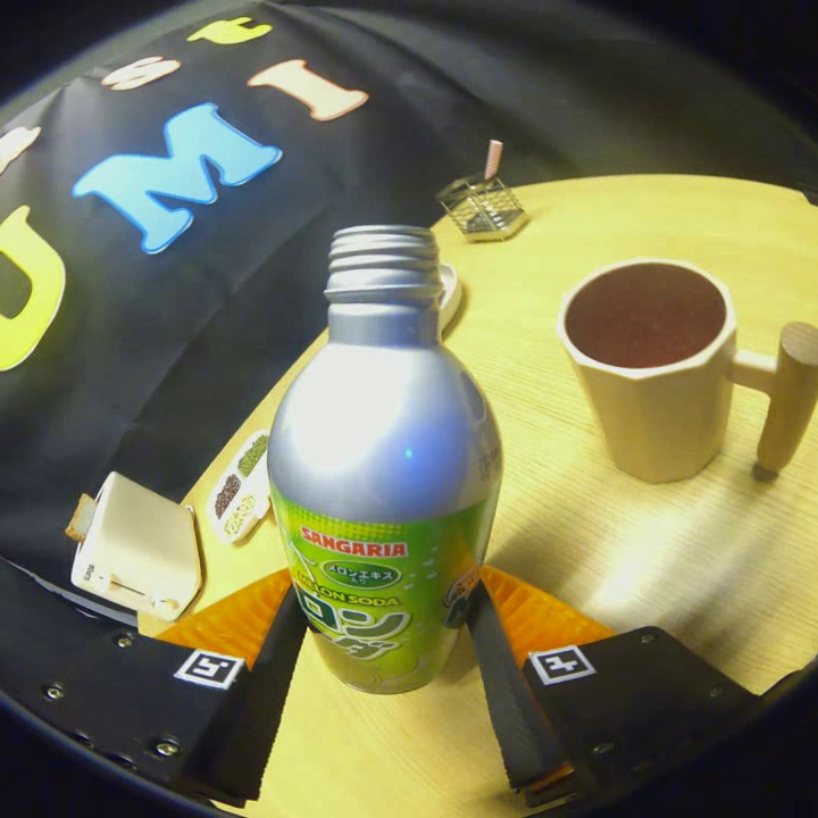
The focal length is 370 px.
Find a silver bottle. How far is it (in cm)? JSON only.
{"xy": [386, 455], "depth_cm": 7.5}
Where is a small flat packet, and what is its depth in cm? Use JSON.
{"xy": [244, 489], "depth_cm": 41.2}
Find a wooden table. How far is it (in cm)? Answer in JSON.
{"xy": [672, 568], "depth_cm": 14.0}
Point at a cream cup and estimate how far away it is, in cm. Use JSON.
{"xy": [656, 370], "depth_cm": 11.0}
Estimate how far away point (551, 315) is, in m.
0.312
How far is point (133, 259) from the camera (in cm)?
45.3
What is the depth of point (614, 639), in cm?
6.7
